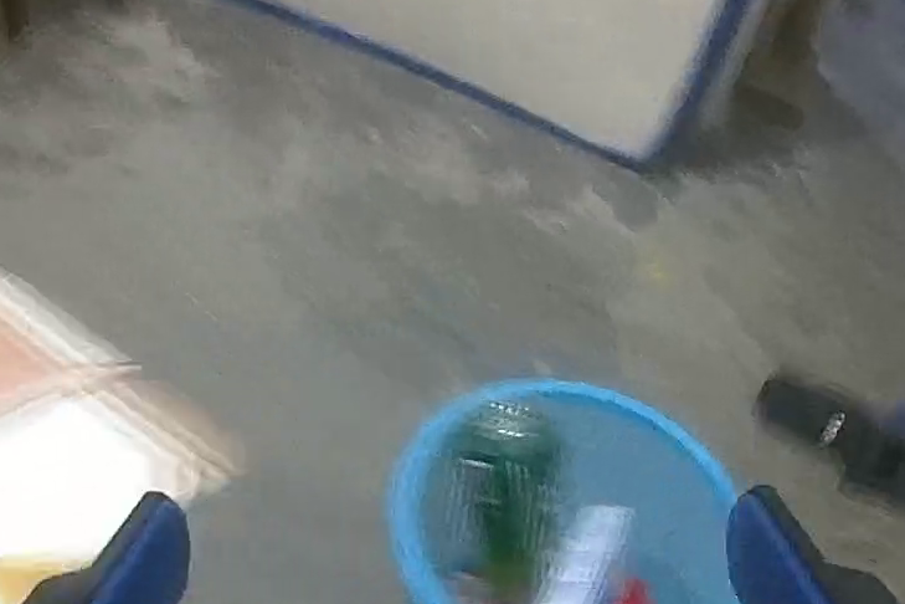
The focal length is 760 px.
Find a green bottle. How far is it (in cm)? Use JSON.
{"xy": [504, 450], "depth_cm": 50.4}
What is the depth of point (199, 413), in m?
0.735
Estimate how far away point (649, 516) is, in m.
0.567
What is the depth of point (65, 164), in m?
0.989
